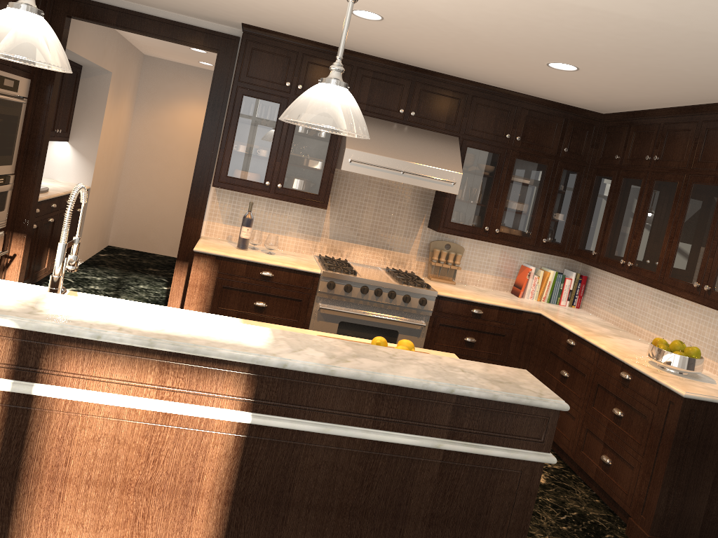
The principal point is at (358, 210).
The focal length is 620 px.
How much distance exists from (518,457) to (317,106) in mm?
1319

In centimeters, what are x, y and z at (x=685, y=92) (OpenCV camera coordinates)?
(202, -73, 384)

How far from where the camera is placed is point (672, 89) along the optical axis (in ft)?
12.5

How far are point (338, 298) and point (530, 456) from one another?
269cm

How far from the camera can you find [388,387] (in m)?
1.95

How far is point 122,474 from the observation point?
185cm

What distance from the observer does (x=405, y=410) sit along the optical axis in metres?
1.97

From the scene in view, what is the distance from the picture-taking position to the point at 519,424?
6.71ft

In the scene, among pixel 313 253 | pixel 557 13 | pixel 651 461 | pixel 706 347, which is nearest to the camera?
pixel 557 13

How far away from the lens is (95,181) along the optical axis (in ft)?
22.6

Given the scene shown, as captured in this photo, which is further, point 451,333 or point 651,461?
point 451,333

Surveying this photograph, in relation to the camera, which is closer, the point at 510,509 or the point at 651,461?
the point at 510,509

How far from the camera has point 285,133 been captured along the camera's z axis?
4784mm

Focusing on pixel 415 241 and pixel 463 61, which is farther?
pixel 415 241

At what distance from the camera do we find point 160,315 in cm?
204

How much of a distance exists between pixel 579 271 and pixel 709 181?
6.35 ft

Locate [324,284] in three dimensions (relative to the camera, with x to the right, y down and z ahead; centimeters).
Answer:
(-25, 55, 459)

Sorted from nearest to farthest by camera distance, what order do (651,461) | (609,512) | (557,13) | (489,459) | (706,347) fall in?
(489,459) < (557,13) < (651,461) < (609,512) < (706,347)

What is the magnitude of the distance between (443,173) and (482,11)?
1.80 metres

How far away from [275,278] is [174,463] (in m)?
2.72

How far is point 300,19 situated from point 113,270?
423cm

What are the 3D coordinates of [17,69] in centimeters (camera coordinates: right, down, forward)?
(-236, -98, 429)

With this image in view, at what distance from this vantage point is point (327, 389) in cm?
192
